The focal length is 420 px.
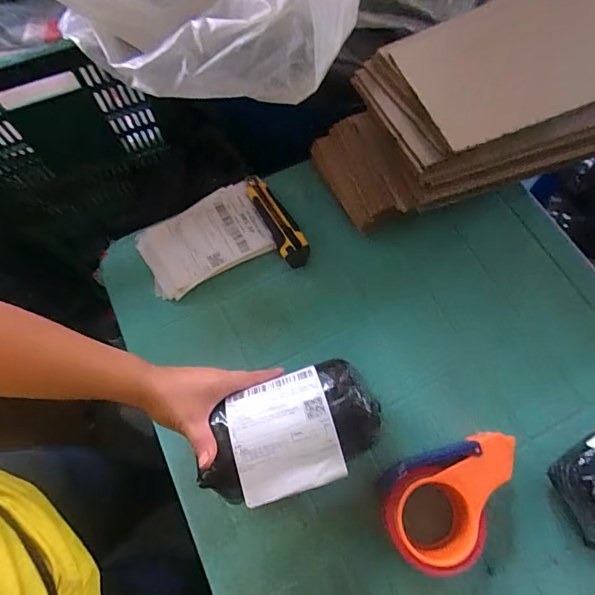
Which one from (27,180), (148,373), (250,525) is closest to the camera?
(148,373)

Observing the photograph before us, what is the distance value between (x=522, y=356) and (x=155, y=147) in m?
0.630

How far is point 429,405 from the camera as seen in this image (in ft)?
1.677

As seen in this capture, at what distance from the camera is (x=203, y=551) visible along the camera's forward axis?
0.451 meters

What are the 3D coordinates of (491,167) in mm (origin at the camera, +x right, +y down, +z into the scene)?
(228, -153, 490)

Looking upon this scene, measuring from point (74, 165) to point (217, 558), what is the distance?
0.594 metres

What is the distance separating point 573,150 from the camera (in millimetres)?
511

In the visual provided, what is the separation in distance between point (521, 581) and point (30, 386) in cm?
53.7

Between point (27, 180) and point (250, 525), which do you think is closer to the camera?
point (250, 525)

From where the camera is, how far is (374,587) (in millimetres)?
439

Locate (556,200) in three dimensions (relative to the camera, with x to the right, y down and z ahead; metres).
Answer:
(0.570, -0.214, 0.918)

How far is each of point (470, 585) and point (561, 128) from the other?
516mm

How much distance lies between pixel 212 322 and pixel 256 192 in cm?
19.6

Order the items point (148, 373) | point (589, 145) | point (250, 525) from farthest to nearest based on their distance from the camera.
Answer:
1. point (589, 145)
2. point (250, 525)
3. point (148, 373)

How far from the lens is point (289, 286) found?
56.3 centimetres

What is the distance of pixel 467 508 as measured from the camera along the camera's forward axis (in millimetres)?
418

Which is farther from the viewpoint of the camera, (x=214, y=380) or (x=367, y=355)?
(x=367, y=355)

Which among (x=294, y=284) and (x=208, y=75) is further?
(x=294, y=284)

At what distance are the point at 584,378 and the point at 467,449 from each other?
20.5cm

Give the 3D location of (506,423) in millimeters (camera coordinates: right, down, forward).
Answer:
(252, 151, 502)

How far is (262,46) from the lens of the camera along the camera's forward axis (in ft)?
1.324

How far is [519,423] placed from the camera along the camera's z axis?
501 millimetres

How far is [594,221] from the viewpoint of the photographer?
0.811 m
